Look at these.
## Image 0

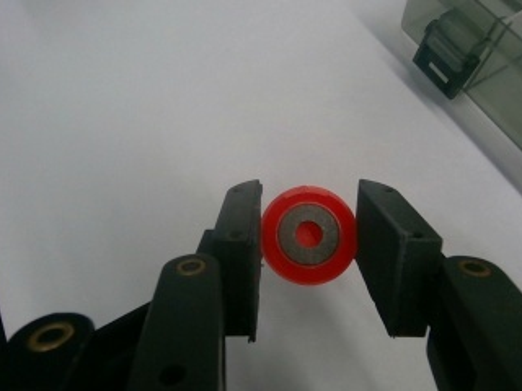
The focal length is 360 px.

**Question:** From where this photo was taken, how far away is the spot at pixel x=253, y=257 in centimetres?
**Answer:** 7.4 centimeters

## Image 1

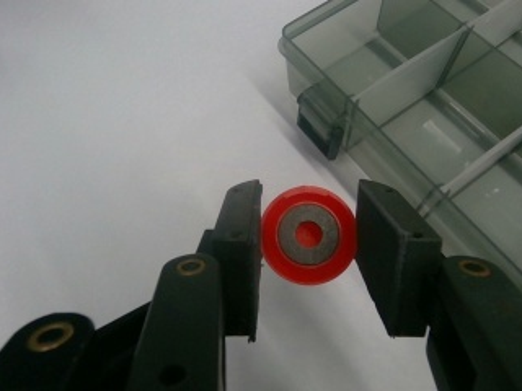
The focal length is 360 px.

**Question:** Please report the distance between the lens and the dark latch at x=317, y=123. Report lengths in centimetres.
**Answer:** 15.6 centimeters

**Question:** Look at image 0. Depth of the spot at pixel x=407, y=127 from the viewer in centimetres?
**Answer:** 16.0 centimeters

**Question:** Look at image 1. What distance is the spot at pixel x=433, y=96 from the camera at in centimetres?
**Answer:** 18.0 centimeters

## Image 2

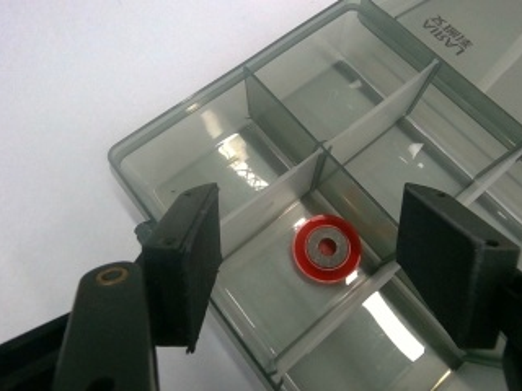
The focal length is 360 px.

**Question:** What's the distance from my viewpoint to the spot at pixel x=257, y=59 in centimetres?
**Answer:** 14.6 centimeters

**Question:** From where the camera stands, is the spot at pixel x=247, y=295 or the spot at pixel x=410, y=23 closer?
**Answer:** the spot at pixel x=247, y=295

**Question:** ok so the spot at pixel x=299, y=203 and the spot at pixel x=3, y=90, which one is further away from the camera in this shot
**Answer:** the spot at pixel x=3, y=90

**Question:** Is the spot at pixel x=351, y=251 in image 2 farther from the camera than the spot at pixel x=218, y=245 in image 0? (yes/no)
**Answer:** yes

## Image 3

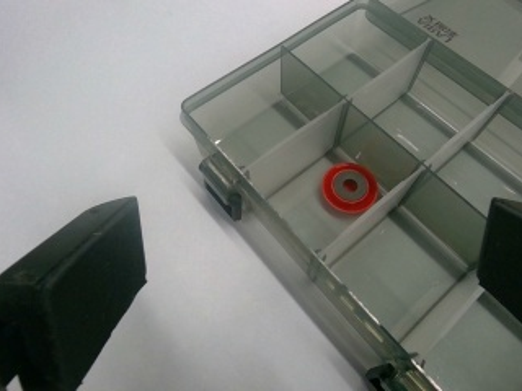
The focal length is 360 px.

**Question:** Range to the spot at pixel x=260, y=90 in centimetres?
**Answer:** 20.1 centimeters

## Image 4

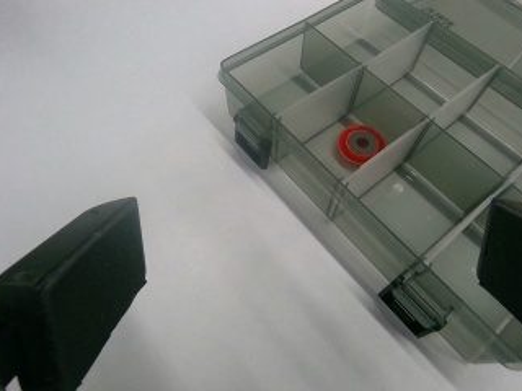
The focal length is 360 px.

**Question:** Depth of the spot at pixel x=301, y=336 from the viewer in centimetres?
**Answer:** 16.8 centimeters

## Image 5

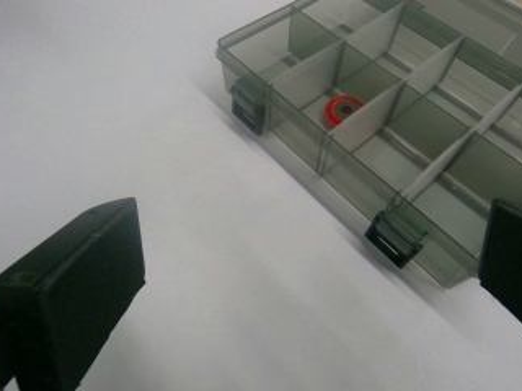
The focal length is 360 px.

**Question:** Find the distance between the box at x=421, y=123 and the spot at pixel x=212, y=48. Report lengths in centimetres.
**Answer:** 16.8 centimeters

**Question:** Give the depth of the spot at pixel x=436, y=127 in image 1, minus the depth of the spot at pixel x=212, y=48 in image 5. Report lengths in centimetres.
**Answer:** -10.6 centimeters

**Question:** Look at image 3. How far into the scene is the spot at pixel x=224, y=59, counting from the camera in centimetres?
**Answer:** 23.8 centimeters

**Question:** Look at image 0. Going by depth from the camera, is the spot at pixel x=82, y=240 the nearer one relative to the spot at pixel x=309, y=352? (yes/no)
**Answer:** no

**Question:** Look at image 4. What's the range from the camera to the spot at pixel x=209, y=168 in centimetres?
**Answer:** 21.3 centimeters

